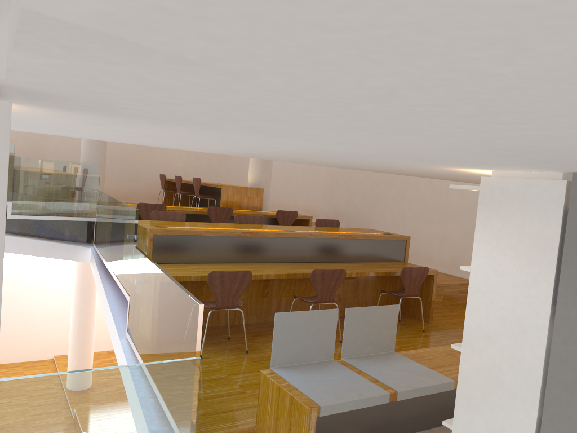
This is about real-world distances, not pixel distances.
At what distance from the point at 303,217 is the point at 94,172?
3225 mm

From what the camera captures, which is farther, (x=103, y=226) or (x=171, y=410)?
(x=103, y=226)

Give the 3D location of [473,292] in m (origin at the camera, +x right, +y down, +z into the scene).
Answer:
(0.74, 0.30, 1.99)

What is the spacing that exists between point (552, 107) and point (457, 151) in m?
0.71

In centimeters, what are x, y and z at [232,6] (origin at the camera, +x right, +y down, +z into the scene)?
(-4, -15, 35)

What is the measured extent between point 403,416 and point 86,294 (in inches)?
274

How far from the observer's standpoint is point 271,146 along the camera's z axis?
1753 mm

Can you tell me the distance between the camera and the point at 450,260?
729cm

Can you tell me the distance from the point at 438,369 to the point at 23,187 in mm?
5766

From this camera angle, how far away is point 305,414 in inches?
97.9

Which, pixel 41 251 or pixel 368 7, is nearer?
pixel 368 7

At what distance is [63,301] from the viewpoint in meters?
10.5

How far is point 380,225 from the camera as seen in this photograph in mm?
8604

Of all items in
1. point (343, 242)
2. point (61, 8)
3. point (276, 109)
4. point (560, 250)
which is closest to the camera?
point (61, 8)

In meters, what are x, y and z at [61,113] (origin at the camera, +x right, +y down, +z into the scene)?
(-0.56, -0.25, 1.23)

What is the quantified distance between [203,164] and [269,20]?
11630 millimetres

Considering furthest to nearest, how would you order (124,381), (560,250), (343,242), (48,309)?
(48,309) → (343,242) → (124,381) → (560,250)

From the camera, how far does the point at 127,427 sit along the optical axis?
7.93 feet

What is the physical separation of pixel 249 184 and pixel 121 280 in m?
4.48

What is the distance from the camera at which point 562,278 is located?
168 cm

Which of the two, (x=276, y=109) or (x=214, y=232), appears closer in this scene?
(x=276, y=109)

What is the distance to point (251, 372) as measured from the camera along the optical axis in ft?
12.2

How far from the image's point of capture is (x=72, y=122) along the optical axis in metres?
1.48
